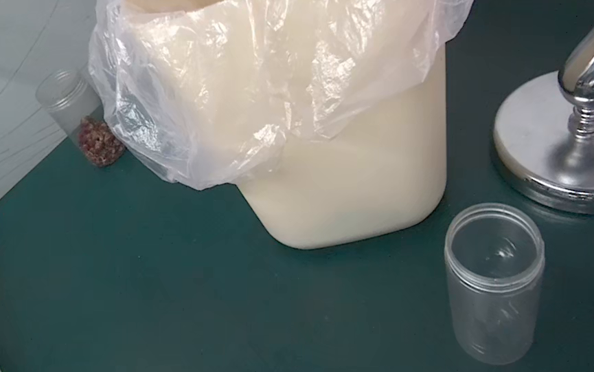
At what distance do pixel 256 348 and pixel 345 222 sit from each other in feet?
0.433

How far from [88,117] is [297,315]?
0.386 m

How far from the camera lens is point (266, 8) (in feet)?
0.808

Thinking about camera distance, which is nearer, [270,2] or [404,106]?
[270,2]

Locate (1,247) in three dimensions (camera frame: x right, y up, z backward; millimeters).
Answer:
(-405, -77, -588)

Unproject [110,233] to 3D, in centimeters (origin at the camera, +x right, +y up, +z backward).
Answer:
(-23.2, -5.4, -54.9)

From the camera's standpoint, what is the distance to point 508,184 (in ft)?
1.489

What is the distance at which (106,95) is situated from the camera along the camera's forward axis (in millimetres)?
324

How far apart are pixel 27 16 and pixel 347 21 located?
0.582 m

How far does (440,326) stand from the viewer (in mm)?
393

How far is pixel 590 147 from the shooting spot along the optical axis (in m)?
0.430

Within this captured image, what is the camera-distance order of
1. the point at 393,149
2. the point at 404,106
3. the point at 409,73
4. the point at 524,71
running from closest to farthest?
the point at 409,73
the point at 404,106
the point at 393,149
the point at 524,71

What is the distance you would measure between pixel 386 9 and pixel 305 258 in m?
0.265

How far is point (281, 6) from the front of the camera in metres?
0.245

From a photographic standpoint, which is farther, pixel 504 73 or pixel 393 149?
pixel 504 73

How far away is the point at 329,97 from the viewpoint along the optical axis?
0.264 meters

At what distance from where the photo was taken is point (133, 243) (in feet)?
1.734

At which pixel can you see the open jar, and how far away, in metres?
(493, 285), 0.284 metres
